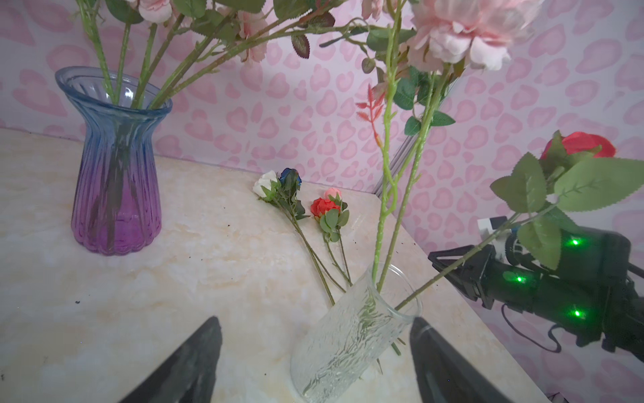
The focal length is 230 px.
If the stem near (126, 32) is dragged toward the big pink peony near (473, 30), which side of the stem near (126, 32) leads, right or left?
A: right B: left
A
Moving a pointer rightward across the image, is the stem near (126, 32) reached after the big pink peony near (473, 30)?
A: yes B: no
B
Is the sign of range_to(the stem near (126, 32)) minus range_to(the big pink peony near (473, 30)) positive or negative?
A: positive B: negative
A
